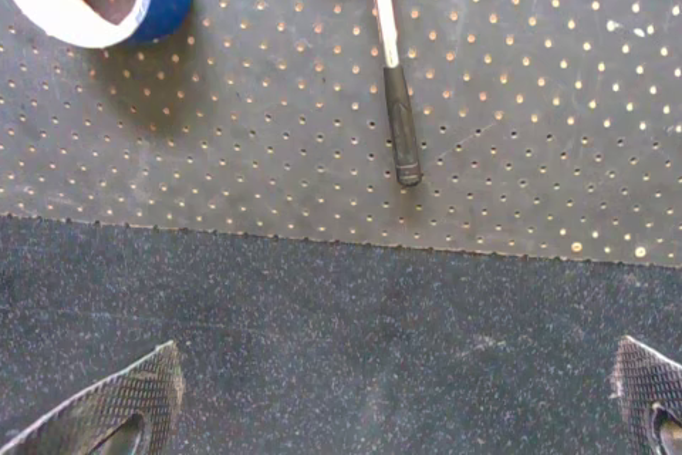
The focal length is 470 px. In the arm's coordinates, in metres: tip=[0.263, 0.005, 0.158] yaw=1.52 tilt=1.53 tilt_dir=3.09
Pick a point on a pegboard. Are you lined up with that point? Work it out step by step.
Pegboard: pixel (632, 73)
Where the gripper would land if lowered vertically: below the picture
Gap right in the picture: about 0.151 m
Gap up in the picture: about 0.241 m
Picture right, in the arm's axes = (cos(yaw), sin(yaw)) = (cos(1.52), sin(1.52)) = (0.051, 0.999)
Picture up, in the arm's axes = (-sin(yaw), cos(yaw)) = (-0.999, 0.051)
Move = gap right * picture right + gap up * picture up = 0.151 * (0.051, 0.999) + 0.241 * (-0.999, 0.051) = (-0.233, 0.163) m
Goal = tip + move = (0.263, 0.005) + (-0.233, 0.163) = (0.030, 0.168) m
Length of the move = sqrt((-0.233)^2 + 0.163^2) = 0.284 m
Lined up (within 0.02 m)? 0.284 >= 0.02, so no
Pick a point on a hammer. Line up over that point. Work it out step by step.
Hammer: pixel (408, 169)
Where the gripper would land if lowered vertically: below the picture
Gap right in the picture: about 0.007 m
Gap up in the picture: about 0.233 m
Picture right, in the arm's axes = (cos(yaw), sin(yaw)) = (cos(1.52), sin(1.52)) = (0.051, 0.999)
Picture up, in the arm's axes = (-sin(yaw), cos(yaw)) = (-0.999, 0.051)
Move = gap right * picture right + gap up * picture up = 0.007 * (0.051, 0.999) + 0.233 * (-0.999, 0.051) = (-0.232, 0.019) m
Goal = tip + move = (0.263, 0.005) + (-0.232, 0.019) = (0.031, 0.024) m
Length of the move = sqrt((-0.232)^2 + 0.019^2) = 0.233 m
Lined up to begin with (within 0.02 m)? 0.233 >= 0.02, so no
